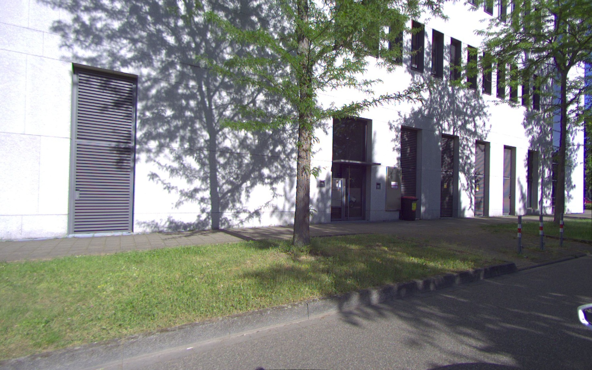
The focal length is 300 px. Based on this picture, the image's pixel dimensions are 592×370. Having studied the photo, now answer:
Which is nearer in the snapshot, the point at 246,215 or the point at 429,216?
the point at 246,215

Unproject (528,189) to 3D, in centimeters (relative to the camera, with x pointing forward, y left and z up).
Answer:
(2109, -1597, -17)

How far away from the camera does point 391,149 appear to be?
45.5 feet

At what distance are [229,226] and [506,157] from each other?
60.8 ft

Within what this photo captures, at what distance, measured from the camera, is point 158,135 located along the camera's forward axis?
888cm

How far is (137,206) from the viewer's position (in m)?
8.62

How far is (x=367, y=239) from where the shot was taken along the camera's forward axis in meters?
8.19

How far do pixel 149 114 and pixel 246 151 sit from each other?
308cm

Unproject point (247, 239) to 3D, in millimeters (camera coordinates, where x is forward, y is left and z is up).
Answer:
(7540, 1256, -1247)

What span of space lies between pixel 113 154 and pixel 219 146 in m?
2.99

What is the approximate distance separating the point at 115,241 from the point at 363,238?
6077mm

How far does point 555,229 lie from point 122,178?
14.3m

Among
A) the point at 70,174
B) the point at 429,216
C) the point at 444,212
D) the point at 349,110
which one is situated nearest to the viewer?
the point at 349,110

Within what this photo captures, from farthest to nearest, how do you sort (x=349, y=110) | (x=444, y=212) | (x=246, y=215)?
(x=444, y=212), (x=246, y=215), (x=349, y=110)

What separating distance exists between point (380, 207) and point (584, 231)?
22.5 ft

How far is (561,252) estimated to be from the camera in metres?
7.83

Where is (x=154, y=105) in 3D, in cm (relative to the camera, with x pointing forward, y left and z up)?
(886, 420, 229)

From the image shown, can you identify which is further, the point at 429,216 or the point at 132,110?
the point at 429,216

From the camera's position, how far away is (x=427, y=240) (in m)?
8.44

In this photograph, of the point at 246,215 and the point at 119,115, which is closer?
the point at 119,115

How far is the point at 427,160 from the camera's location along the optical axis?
15.1 m

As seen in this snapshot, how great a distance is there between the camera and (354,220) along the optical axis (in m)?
12.2

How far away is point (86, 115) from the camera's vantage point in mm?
8250
